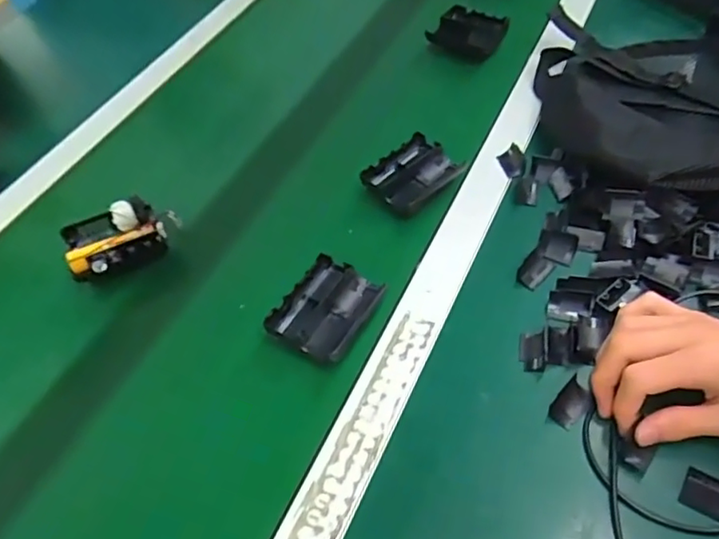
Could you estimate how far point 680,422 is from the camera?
0.353 metres

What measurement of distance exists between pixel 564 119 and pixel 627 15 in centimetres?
22.1

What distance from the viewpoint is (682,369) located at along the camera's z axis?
341 millimetres

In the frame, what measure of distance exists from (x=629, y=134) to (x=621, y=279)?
0.152m

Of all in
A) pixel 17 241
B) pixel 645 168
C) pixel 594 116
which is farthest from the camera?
pixel 17 241

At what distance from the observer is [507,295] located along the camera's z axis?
465 millimetres

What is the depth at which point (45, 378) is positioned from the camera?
39.03 inches

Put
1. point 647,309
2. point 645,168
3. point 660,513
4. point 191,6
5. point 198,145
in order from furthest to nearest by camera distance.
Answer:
point 198,145, point 191,6, point 645,168, point 647,309, point 660,513

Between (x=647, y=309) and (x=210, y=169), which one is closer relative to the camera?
(x=647, y=309)

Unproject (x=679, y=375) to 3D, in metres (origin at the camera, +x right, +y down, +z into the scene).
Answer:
(0.195, 0.065, 0.342)

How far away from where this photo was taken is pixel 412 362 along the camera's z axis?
0.446m

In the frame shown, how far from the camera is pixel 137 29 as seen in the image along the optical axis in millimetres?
1112

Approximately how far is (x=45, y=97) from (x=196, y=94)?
0.329 m

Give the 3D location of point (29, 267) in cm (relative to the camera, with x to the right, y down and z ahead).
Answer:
(-48.7, -0.4, 96.2)

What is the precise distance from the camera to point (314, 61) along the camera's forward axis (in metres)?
1.223

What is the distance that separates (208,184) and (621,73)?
87.4cm

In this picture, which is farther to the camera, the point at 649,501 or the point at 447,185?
the point at 447,185

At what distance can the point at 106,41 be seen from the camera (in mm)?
1137

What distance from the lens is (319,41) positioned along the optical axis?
120.2cm

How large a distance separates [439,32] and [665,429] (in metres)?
0.504

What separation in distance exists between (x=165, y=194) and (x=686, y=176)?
100.1 cm

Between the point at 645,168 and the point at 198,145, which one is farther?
the point at 198,145

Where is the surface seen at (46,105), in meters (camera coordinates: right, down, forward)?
(-0.608, -0.325, 1.261)
